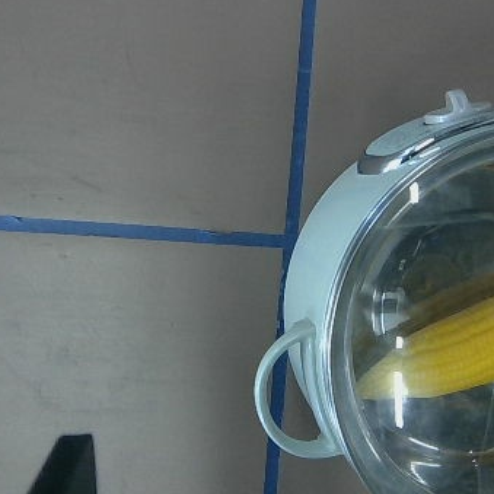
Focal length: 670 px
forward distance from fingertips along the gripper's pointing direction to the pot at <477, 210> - 0.28 m
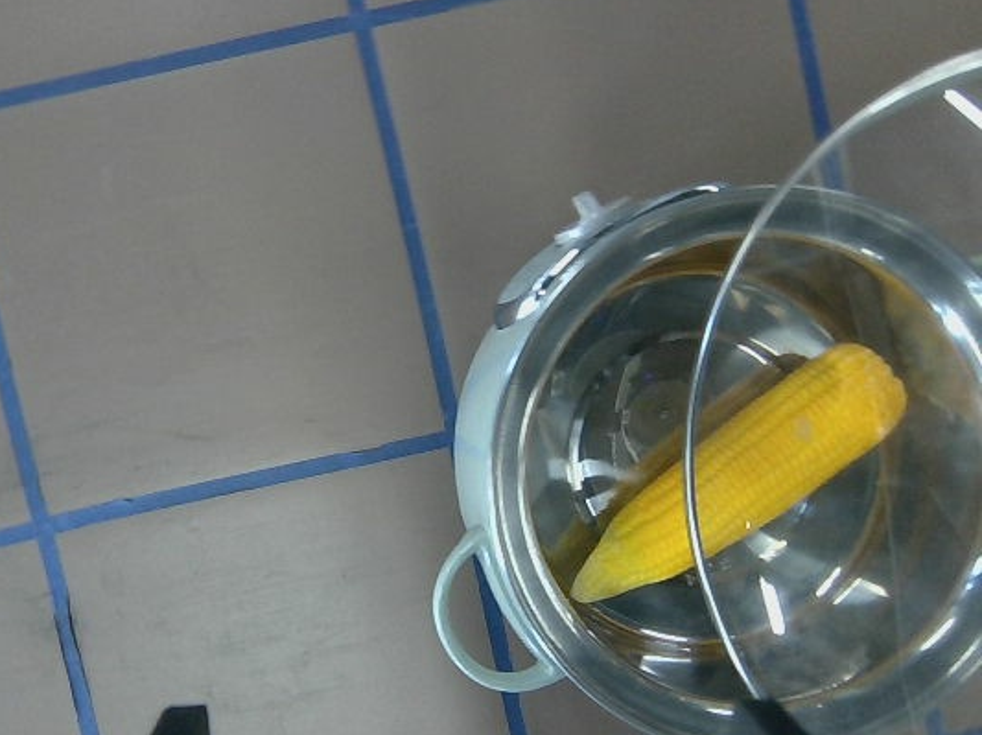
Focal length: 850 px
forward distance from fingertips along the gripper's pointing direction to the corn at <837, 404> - 0.23 m
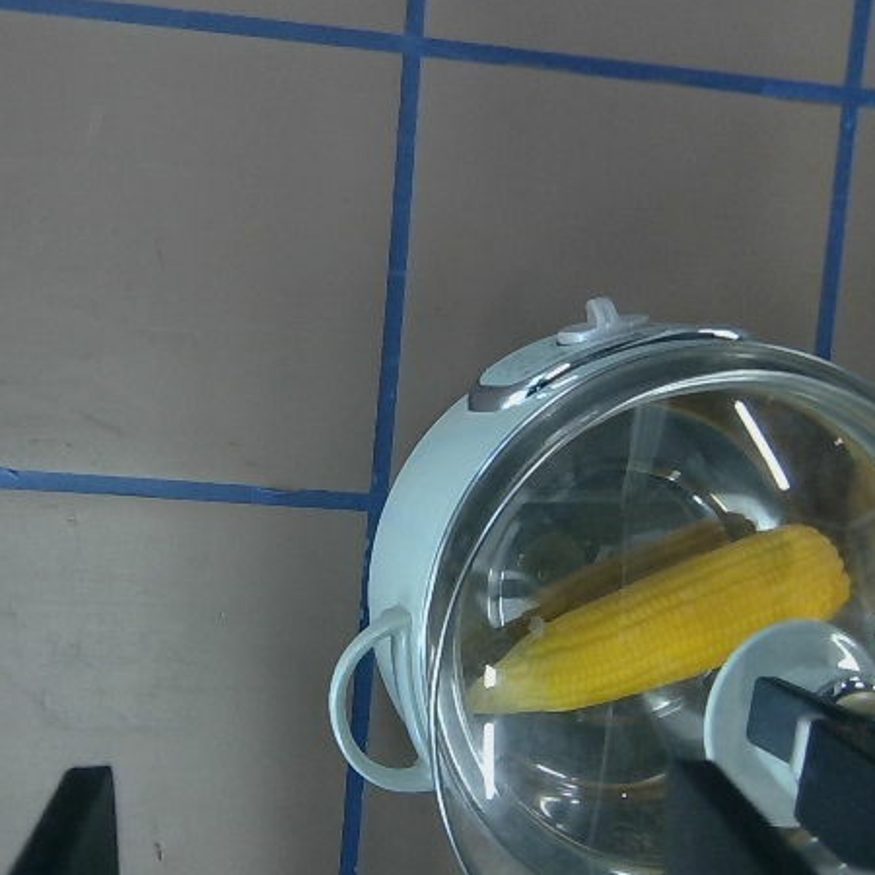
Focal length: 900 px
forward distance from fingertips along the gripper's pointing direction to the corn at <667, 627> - 0.23 m
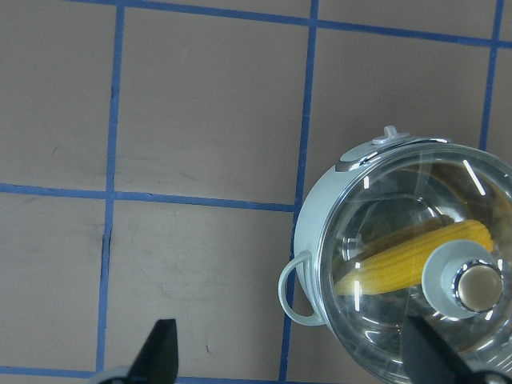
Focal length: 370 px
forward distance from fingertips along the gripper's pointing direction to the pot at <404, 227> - 0.29 m
